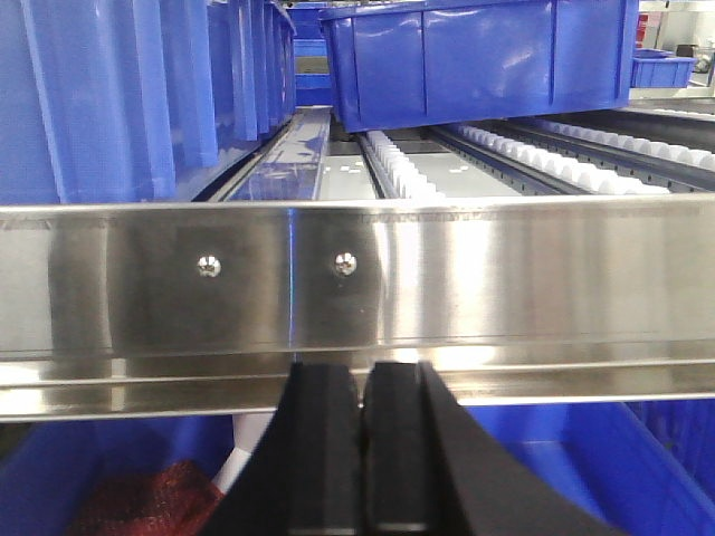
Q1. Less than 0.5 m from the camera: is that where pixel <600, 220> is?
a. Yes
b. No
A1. a.

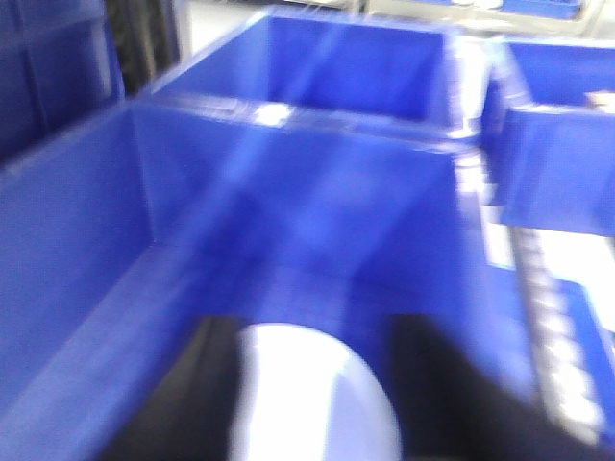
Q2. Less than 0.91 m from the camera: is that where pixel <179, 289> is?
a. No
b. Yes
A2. b.

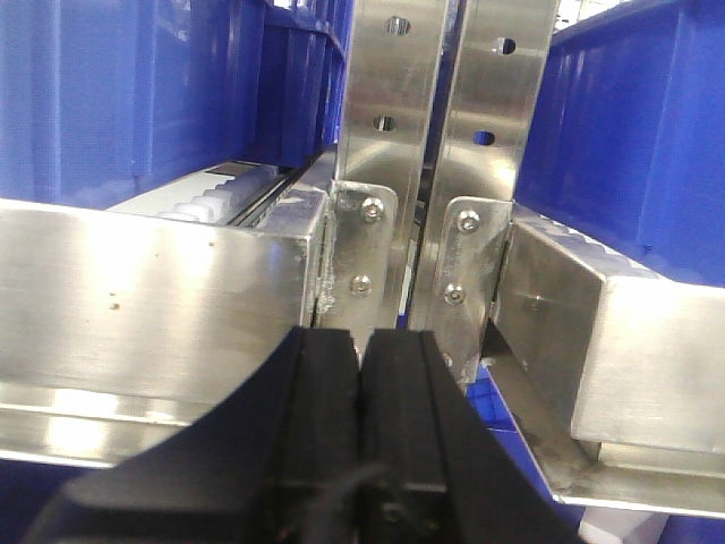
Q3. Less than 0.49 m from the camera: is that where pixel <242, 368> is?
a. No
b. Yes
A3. b.

